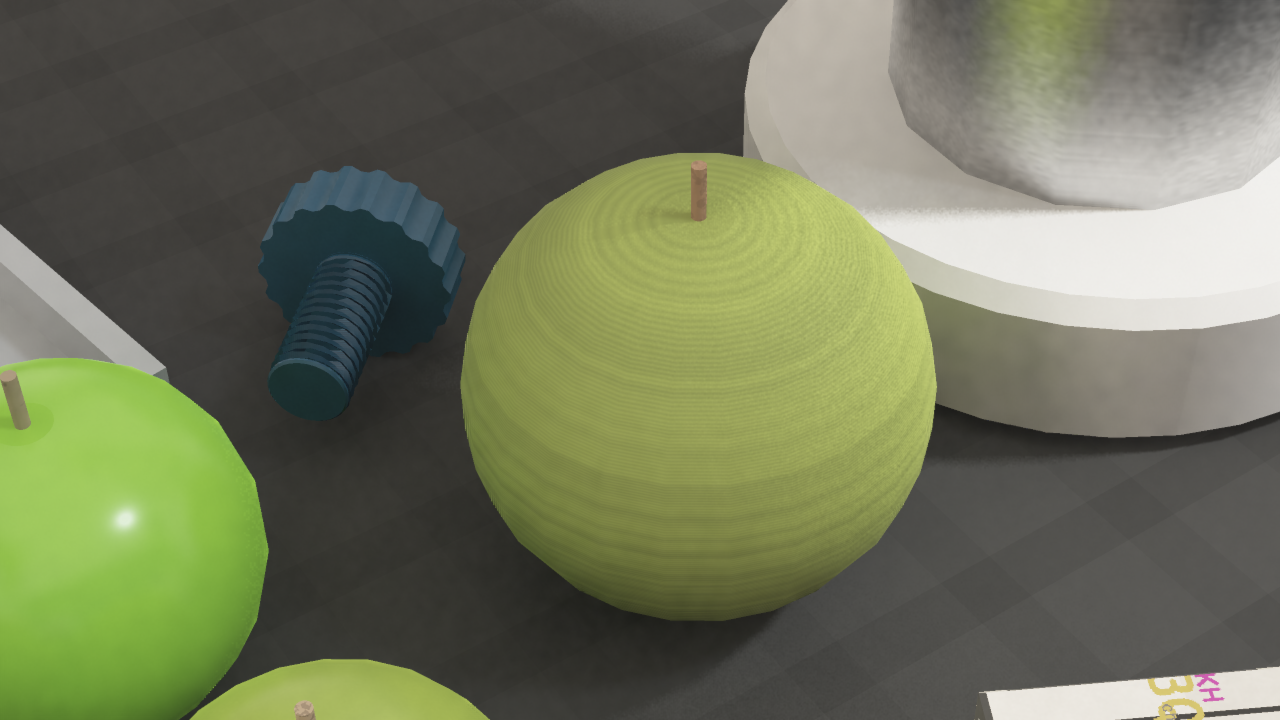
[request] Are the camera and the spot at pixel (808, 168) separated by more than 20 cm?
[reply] Yes
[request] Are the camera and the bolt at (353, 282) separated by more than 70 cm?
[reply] No
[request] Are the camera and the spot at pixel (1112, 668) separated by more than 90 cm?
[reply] No
